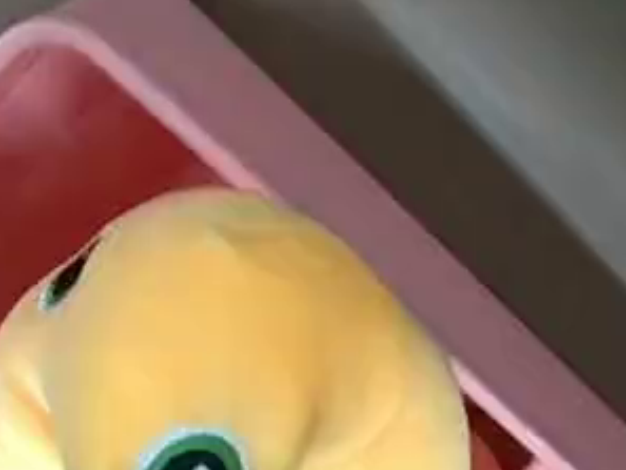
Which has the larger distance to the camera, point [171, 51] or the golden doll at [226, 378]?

That would be point [171, 51].

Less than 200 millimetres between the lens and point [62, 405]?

yes

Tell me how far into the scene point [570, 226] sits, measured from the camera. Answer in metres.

It's 0.283 metres away.

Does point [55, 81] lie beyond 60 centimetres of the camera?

no

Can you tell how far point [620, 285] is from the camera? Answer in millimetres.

That's 296 millimetres.

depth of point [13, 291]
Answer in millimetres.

Somewhere near 283 millimetres.

